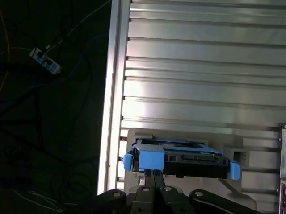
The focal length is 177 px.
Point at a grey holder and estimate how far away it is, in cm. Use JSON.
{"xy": [134, 134], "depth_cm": 33.0}
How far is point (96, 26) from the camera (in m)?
1.228
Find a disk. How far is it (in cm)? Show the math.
Position in the image: (192, 162)
Edges: (123, 155), (237, 162)
Span in pixels = sqrt((237 - 123)**2 + (162 - 155)**2) = 114 px
Physical span ~ 11.6 cm
Depth = focal length * physical span / span in pixels = 177 * 11.6 / 114 = 18.0 cm
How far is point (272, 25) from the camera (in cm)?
34.3
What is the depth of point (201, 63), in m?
0.346
